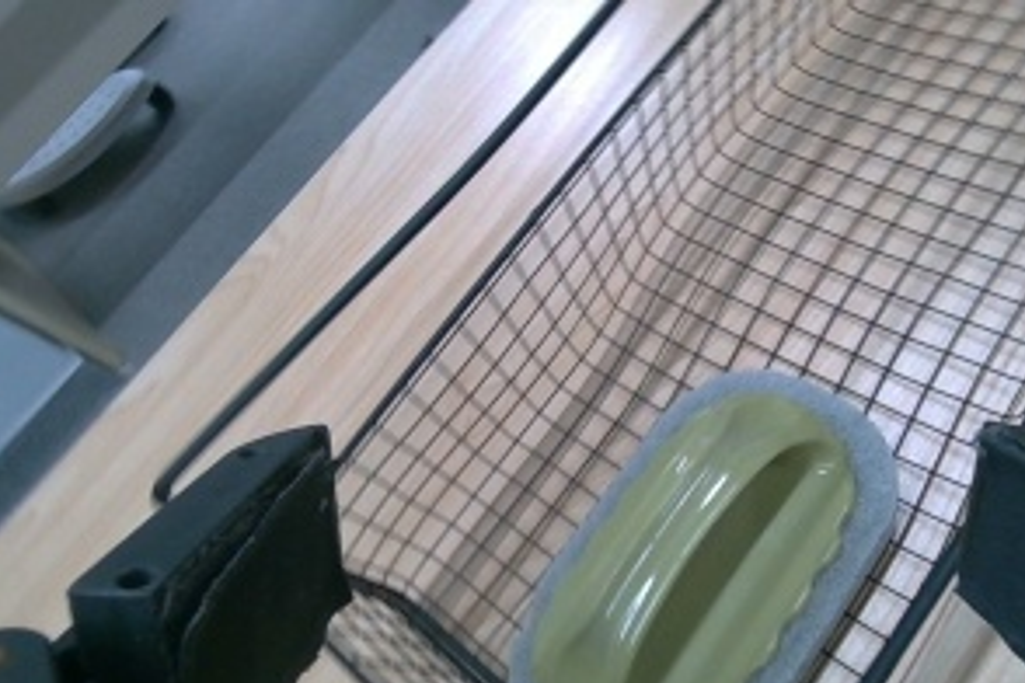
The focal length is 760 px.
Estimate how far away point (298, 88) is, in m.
1.514
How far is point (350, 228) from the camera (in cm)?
37.1
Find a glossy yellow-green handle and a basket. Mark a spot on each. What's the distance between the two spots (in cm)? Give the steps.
Glossy yellow-green handle: pixel (709, 548), depth ≈ 19.6 cm
Basket: pixel (869, 203), depth ≈ 27.9 cm
Difference in the image plane ≈ 13.6 cm
Depth difference = 27.9 - 19.6 = 8.3 cm
Distance = √(difference in the image plane² + depth difference²) = √(13.6² + 8.3²) = 15.9 cm
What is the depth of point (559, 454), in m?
0.281
